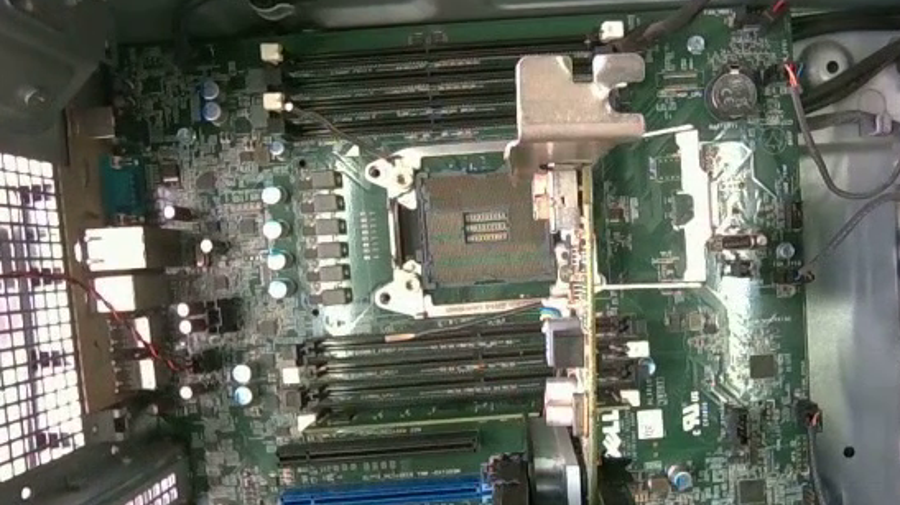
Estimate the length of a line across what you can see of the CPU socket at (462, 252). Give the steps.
True size: about 7.5 cm
Opposite edges: (455, 144), (467, 313)
Size in the image = sqrt((467 - 455)^2 + (313 - 144)^2) = 169 px
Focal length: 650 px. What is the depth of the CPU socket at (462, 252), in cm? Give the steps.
Distance from the camera = focal length * true size / size in the image = 650 * 7.5 / 169 = 28.8 cm
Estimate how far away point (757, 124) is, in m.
0.290
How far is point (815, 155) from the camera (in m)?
0.273
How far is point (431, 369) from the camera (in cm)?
29.0
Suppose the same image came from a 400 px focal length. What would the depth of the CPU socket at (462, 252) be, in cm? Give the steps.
Distance from the camera = focal length * true size / size in the image = 400 * 7.5 / 169 = 17.8 cm
